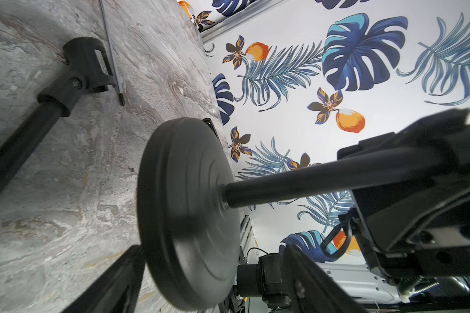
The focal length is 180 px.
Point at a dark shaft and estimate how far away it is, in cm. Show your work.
Pixel: (394, 165)
Opposite edges: (333, 162), (338, 190)
Span in pixels = sqrt((338 - 333)^2 + (190 - 162)^2) = 28 px
Physical span ≈ 1.6 cm
Depth = focal length * physical span / span in pixels = 180 * 1.6 / 28 = 10.3 cm
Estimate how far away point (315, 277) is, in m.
0.069
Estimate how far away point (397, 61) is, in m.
0.571
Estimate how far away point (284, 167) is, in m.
0.700
